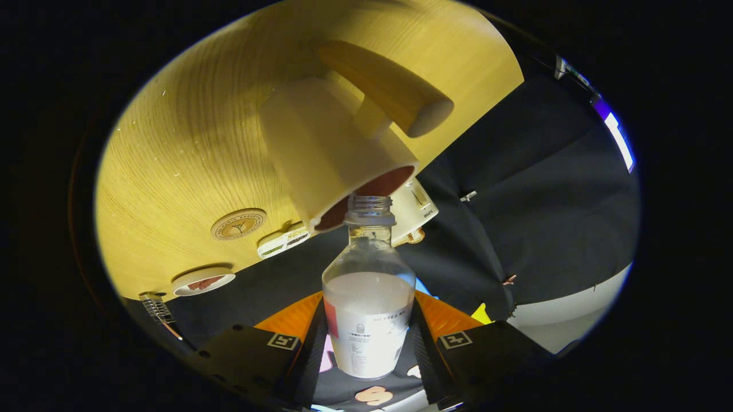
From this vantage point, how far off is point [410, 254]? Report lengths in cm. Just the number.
88.1
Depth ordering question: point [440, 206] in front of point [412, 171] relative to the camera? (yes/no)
No.
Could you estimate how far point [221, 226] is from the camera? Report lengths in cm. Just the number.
17.7
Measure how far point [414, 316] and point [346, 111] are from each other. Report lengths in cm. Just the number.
13.9
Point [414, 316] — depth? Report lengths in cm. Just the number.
9.6
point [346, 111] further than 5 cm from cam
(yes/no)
Yes.
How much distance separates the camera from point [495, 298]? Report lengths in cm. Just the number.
102.0
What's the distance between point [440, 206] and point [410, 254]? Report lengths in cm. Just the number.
42.1
